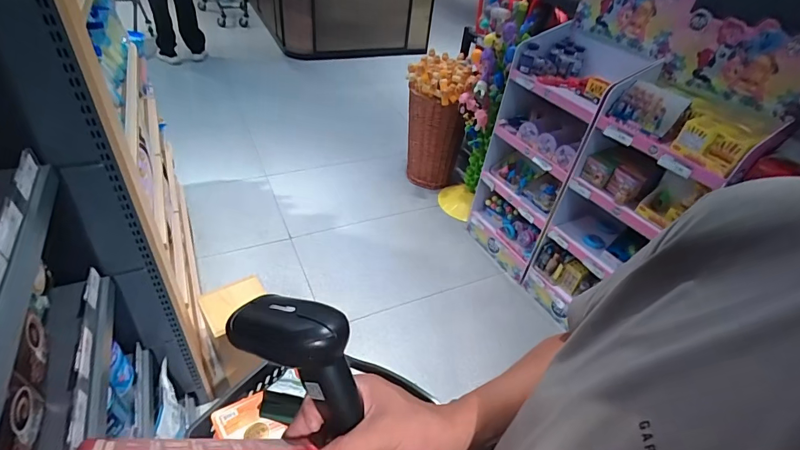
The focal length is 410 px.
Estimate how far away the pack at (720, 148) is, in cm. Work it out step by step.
Edges: (685, 123), (745, 154)
Actual size ≈ 19.1 cm
Apparent size = √((745 - 685)² + (154 - 123)²) = 68 px
Distance = focal length · actual size / apparent size = 410 · 19.1 / 68 = 115.2 cm
